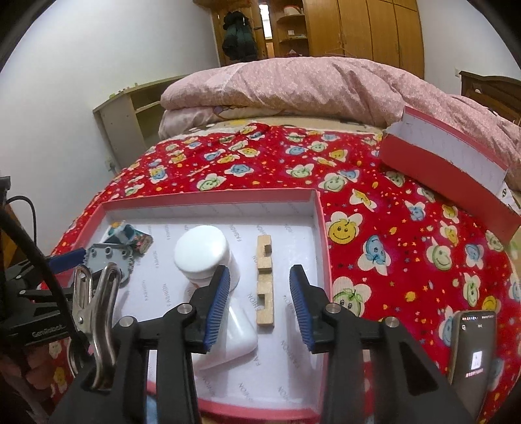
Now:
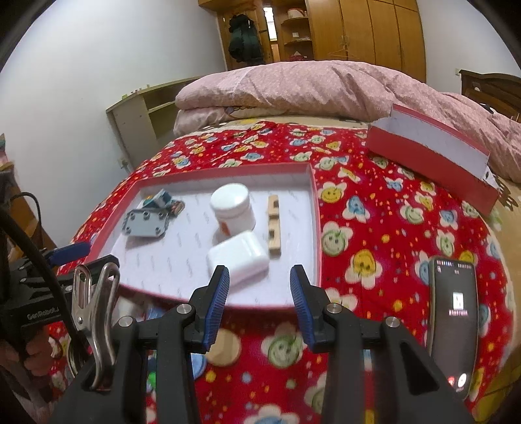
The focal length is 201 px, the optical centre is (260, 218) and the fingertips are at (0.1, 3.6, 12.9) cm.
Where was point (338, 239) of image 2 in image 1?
[352, 303]
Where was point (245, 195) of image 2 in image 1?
[223, 246]
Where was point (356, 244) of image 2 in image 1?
[375, 310]
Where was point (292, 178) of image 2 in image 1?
[291, 207]
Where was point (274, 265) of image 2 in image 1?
[265, 342]
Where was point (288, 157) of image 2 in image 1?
[284, 170]
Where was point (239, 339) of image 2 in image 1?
out of view
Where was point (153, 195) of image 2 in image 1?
[118, 224]
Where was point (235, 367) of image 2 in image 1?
out of view
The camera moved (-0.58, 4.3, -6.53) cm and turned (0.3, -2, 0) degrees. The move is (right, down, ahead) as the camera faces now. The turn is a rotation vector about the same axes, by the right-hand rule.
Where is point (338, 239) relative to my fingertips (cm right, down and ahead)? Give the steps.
In image 1: (352, 303)
Lens distortion: too large to triangulate
Depth by eye ≈ 19.3 cm
Right of the camera ≈ 7.9 cm
Down from the camera ≈ 2.1 cm
From the fingertips = (right, down, depth) − fingertips = (7.9, 2.1, 19.3) − (0.1, 3.6, 12.9) = (7.8, -1.5, 6.4) cm
Would the fingertips close on that exact spot? no
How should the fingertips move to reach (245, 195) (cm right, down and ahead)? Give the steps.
In image 1: (223, 246)
Lens distortion: small
Corrected for the turn = (223, 246) rotated by (-0.3, 2, 0) degrees = (230, 247)
Disparity in y = 247 − 195 = 52 px
Pixels from centre = 247 − 218 = 29 px
Depth = (focal length × move down − pixels from centre × move ahead) / disparity = (201 × 4.3 − 29 × (-6.53)) / 52 = (864.3 − (-189.37)) / 52 = 1053.67 / 52 = 20.3 cm
Right of the camera = (x − centre x) × depth / focal length = (245 − 260) × 20.3 / 201 = -1.5 cm
Down from the camera = (y − centre y) × depth / focal length = (195 − 218) × 20.3 / 201 = -2.3 cm
From the fingertips = (right, down, depth) − fingertips = (-1.5, -2.3, 20.3) − (0.1, 3.6, 12.9) = (-1.6, -5.9, 7.4) cm
Would the fingertips close on that exact spot? no
